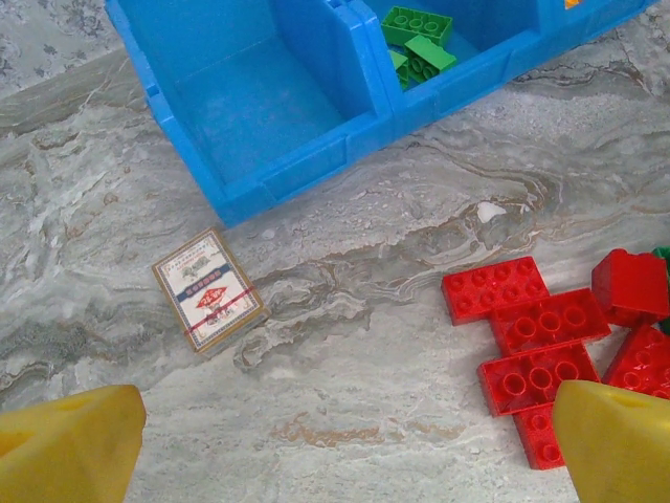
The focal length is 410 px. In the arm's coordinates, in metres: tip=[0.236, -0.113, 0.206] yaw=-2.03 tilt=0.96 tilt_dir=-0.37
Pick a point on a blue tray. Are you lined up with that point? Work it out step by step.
Blue tray: pixel (273, 93)
Going straight down, the gripper lands at: (386, 454)
Offset right in the picture ≈ -0.096 m
Offset up in the picture ≈ 0.328 m
Picture right, in the arm's axes = (cos(yaw), sin(yaw)) = (cos(-2.03), sin(-2.03)) = (-0.443, -0.896)
Picture up, in the arm's axes = (-sin(yaw), cos(yaw)) = (0.896, -0.443)
Move = offset right × picture right + offset up × picture up = -0.096 × (-0.443, -0.896) + 0.328 × (0.896, -0.443) = (0.336, -0.059) m
Goal = tip + move = (0.236, -0.113) + (0.336, -0.059) = (0.572, -0.172) m
Distance to move = √(0.336² + (-0.059)²) = 0.341 m
Lined up (within 0.02 m)? 0.341 ≥ 0.02, so no
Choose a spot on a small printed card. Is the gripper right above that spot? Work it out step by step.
Small printed card: pixel (213, 296)
Going straight down, the gripper lands at: (386, 454)
Offset right in the picture ≈ -0.122 m
Offset up in the picture ≈ 0.106 m
Picture right, in the arm's axes = (cos(yaw), sin(yaw)) = (cos(-2.03), sin(-2.03)) = (-0.443, -0.896)
Picture up, in the arm's axes = (-sin(yaw), cos(yaw)) = (0.896, -0.443)
Move = offset right × picture right + offset up × picture up = -0.122 × (-0.443, -0.896) + 0.106 × (0.896, -0.443) = (0.149, 0.062) m
Goal = tip + move = (0.236, -0.113) + (0.149, 0.062) = (0.385, -0.051) m
Distance to move = √(0.149² + 0.062²) = 0.161 m
Lined up (within 0.02 m)? 0.161 ≥ 0.02, so no
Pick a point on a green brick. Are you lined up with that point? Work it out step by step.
Green brick: pixel (403, 23)
Going straight down, the gripper lands at: (386, 454)
Offset right in the picture ≈ 0.038 m
Offset up in the picture ≈ 0.378 m
Picture right, in the arm's axes = (cos(yaw), sin(yaw)) = (cos(-2.03), sin(-2.03)) = (-0.443, -0.896)
Picture up, in the arm's axes = (-sin(yaw), cos(yaw)) = (0.896, -0.443)
Move = offset right × picture right + offset up × picture up = 0.038 × (-0.443, -0.896) + 0.378 × (0.896, -0.443) = (0.322, -0.202) m
Goal = tip + move = (0.236, -0.113) + (0.322, -0.202) = (0.558, -0.315) m
Distance to move = √(0.322² + (-0.202)²) = 0.380 m
Lined up (within 0.02 m)? 0.380 ≥ 0.02, so no
